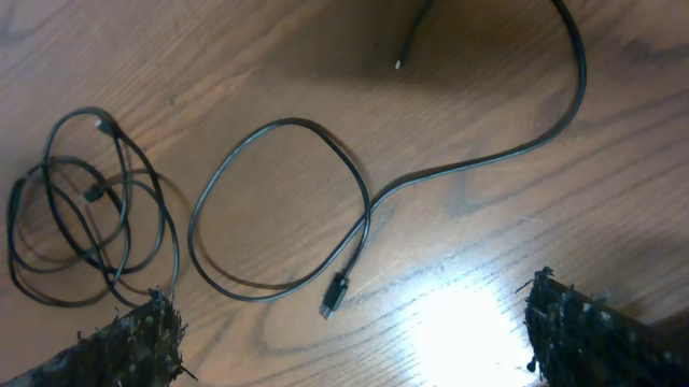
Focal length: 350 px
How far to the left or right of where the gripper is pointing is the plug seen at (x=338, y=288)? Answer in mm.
left: 4
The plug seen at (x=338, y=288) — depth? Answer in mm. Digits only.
316
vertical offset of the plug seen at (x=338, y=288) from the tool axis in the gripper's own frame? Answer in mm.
down: 139
